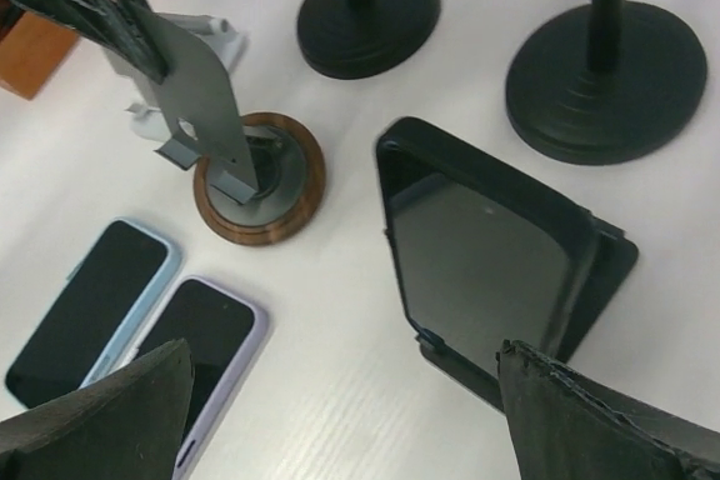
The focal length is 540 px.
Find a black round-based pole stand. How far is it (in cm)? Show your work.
Position in the image: (365, 26)
Endpoints: (298, 34), (429, 34)
Span in pixels = 429 - 298 = 131 px
Physical span: about 10.2 cm
Distance from the camera = focal length * physical span / span in pixels = 540 * 10.2 / 131 = 42.0 cm
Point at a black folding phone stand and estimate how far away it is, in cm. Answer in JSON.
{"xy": [498, 245], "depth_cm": 16.8}
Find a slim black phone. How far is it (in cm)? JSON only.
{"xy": [125, 270], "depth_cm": 38.4}
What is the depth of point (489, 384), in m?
0.278
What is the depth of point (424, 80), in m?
0.376
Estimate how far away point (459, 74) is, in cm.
36.9
